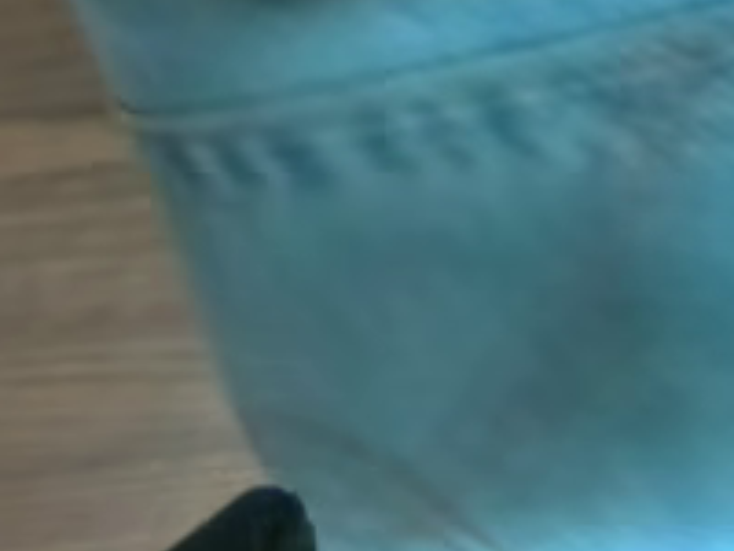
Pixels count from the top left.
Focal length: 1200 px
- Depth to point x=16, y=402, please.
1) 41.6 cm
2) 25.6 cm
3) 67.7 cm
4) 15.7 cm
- 2)
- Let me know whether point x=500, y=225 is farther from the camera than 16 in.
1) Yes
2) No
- 2)
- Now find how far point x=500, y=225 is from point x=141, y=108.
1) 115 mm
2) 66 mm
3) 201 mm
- 2)
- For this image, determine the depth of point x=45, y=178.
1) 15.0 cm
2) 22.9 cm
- 2)
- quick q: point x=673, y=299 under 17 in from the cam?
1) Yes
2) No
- 1)
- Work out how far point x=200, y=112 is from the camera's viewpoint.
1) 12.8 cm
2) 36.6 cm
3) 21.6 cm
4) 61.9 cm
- 3)
